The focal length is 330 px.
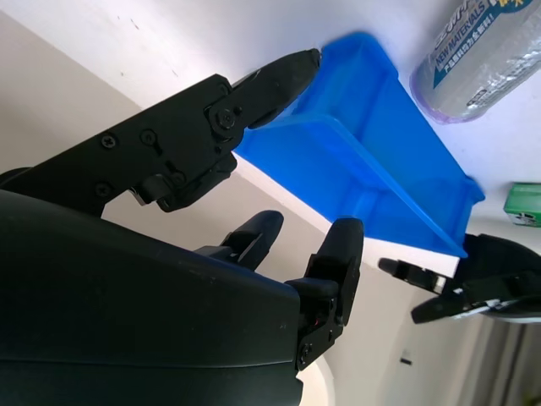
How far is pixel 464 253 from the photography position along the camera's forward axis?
354 mm

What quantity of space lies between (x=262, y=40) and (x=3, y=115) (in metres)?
0.574

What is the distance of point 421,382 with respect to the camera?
1154 millimetres

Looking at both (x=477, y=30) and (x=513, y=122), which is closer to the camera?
(x=477, y=30)

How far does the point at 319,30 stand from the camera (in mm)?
249

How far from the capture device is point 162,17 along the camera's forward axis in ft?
1.070

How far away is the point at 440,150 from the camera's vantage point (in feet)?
1.016

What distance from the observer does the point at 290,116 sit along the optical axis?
238 millimetres

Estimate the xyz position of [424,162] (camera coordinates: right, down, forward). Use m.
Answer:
(0.128, -0.036, 0.287)

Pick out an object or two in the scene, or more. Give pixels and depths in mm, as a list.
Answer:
- tray (373, 186): 436 mm
- pack (482, 59): 161 mm

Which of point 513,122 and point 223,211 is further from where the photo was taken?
point 223,211

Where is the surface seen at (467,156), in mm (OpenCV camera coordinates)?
(184, -46, 321)

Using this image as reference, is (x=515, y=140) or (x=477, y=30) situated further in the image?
(x=515, y=140)

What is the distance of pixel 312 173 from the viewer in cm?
39.3

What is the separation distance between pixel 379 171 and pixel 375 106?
0.148ft

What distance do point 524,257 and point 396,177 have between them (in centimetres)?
20.1

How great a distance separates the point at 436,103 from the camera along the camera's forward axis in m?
0.199

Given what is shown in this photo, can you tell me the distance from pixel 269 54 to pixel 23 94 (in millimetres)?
549
